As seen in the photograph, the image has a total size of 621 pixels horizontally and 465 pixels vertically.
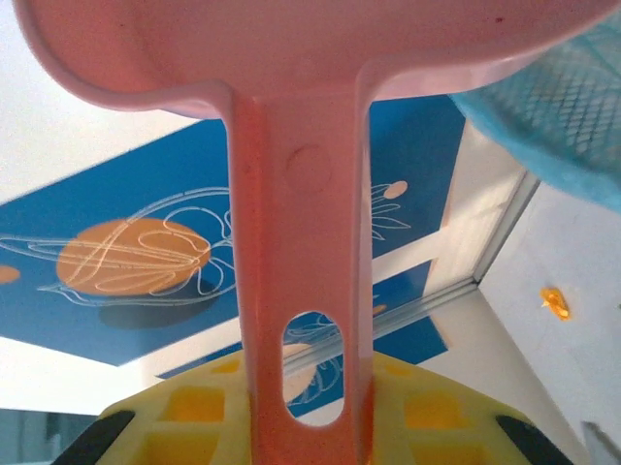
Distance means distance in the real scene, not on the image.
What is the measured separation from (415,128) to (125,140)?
0.290 meters

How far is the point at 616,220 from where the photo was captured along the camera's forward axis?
45.3 centimetres

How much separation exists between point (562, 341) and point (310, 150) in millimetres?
789

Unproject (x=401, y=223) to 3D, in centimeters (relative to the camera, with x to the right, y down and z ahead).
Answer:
(14.4, -1.4, 59.6)

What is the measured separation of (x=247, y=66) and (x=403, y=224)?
0.521 meters

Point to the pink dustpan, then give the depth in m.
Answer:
(301, 242), 0.074 m

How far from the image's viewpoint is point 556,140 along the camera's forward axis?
10.5 cm

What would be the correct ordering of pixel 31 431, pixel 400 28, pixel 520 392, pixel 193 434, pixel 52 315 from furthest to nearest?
pixel 31 431
pixel 520 392
pixel 52 315
pixel 400 28
pixel 193 434

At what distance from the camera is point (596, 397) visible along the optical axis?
65.3cm

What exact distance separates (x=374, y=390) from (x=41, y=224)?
1.223 ft

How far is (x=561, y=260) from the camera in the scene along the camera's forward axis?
0.586 m

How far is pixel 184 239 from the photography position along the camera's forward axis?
0.434m

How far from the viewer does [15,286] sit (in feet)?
1.311

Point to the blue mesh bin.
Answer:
(563, 107)

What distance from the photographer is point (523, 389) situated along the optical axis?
0.889m

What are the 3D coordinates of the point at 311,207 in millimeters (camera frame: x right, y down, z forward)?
(1, -5, 73)

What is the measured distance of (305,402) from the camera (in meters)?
0.958

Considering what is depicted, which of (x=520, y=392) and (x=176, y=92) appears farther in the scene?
(x=520, y=392)

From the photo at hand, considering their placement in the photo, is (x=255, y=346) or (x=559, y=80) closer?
(x=255, y=346)
